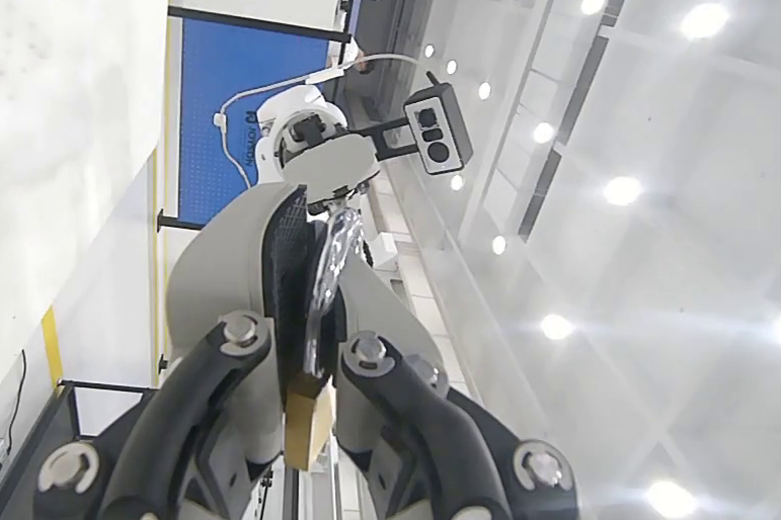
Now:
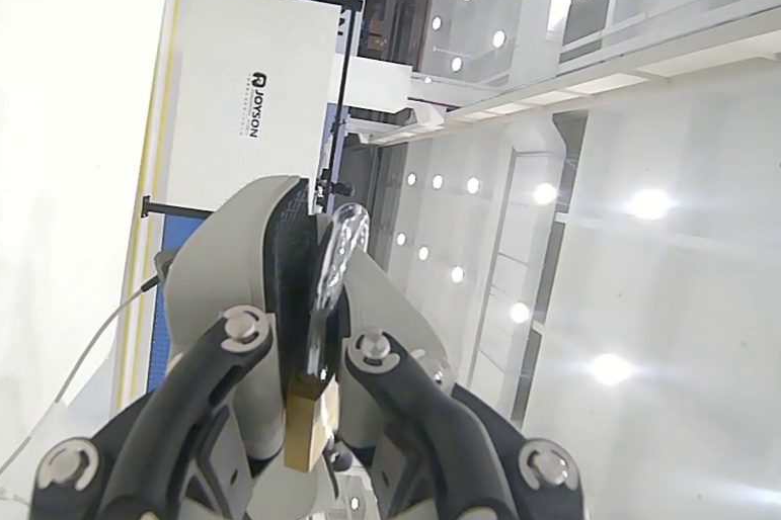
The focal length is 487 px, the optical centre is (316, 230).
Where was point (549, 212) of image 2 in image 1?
[593, 25]
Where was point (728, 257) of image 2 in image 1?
[773, 85]
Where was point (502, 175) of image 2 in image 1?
out of view
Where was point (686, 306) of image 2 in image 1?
[715, 133]
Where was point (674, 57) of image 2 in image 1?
out of view
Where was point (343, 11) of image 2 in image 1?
out of view
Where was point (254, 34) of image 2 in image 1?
out of view
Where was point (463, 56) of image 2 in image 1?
out of view
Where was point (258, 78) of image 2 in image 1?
out of view
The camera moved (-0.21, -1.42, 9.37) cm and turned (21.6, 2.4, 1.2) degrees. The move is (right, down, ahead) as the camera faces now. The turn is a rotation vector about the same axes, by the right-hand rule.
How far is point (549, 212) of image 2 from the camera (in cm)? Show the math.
Match in image 1: (593, 25)
Lens distortion: small
With the camera's turn undone = (593, 25) rotated by (-21.6, -2.4, -1.2) degrees = (544, 217)
Disparity in x = 544 - 549 = -5 px, too small to triangulate
Estimated depth ≈ 1040.6 cm
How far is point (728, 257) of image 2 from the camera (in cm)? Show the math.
Match in image 1: (773, 85)
Lens distortion: too large to triangulate
Estimated depth ≈ 691.2 cm
